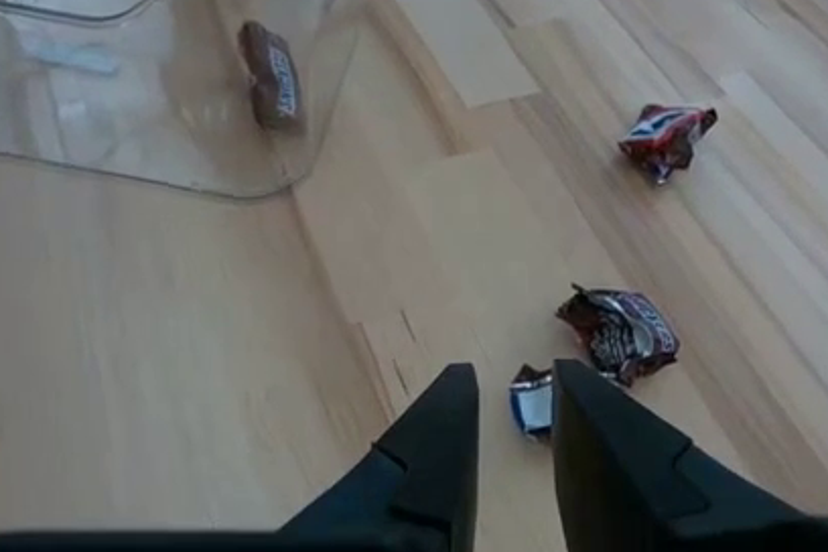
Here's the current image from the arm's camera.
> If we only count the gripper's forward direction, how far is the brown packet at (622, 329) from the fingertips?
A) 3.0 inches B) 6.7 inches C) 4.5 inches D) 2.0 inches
C)
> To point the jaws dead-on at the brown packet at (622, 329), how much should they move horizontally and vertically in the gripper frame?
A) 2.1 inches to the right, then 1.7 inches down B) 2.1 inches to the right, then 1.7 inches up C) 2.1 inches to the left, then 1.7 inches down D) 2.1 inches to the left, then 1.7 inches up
A)
